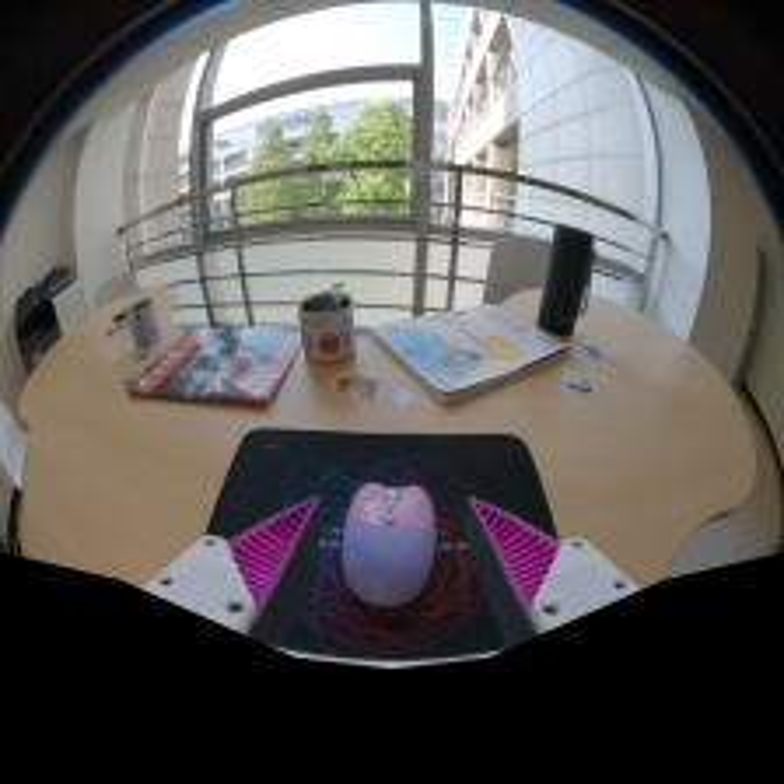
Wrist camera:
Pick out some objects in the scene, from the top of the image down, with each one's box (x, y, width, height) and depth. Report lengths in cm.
1. black cylindrical bottle: [539, 224, 56, 112]; 43.4 cm
2. white chair: [483, 238, 67, 66]; 110.1 cm
3. green potted plant: [298, 284, 59, 84]; 36.2 cm
4. small can: [126, 301, 35, 45]; 45.2 cm
5. red magazine: [130, 326, 171, 76]; 40.9 cm
6. small sticker: [592, 364, 24, 21]; 42.6 cm
7. small sticker: [564, 371, 28, 21]; 40.5 cm
8. small sticker: [392, 388, 24, 22]; 36.5 cm
9. black mouse pad: [206, 430, 350, 232]; 26.7 cm
10. pink computer mouse: [343, 483, 95, 123]; 18.9 cm

